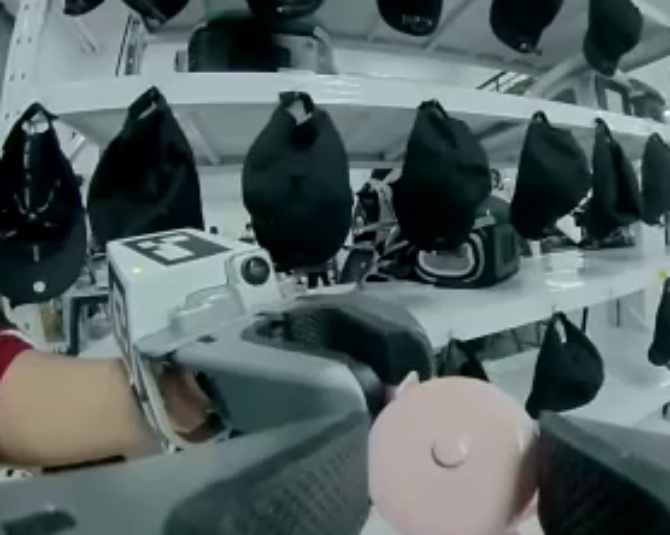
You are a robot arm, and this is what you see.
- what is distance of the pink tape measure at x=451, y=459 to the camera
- Its depth is about 0.107 m.
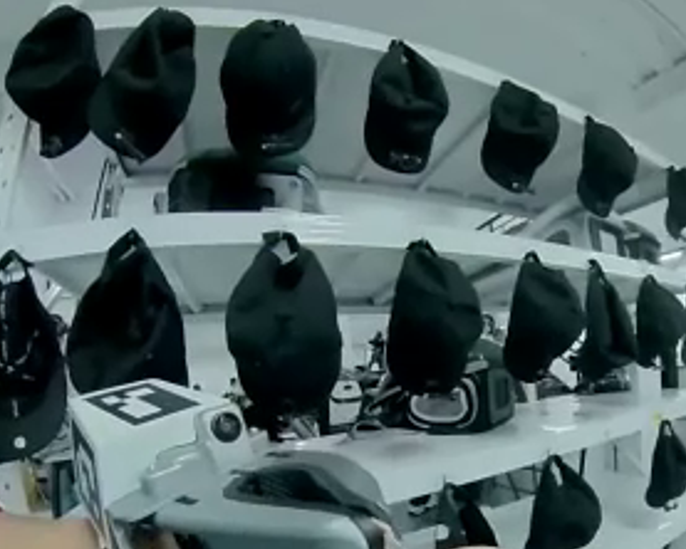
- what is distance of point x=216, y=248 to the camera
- Its depth is about 0.604 m.
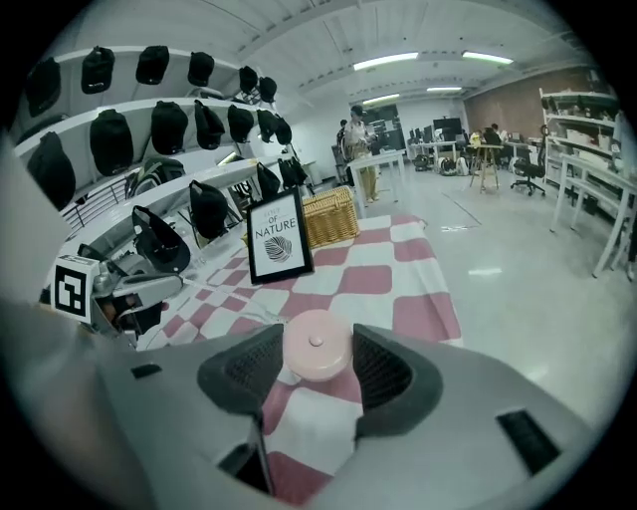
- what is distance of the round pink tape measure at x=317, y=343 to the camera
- Its depth is about 0.104 m.
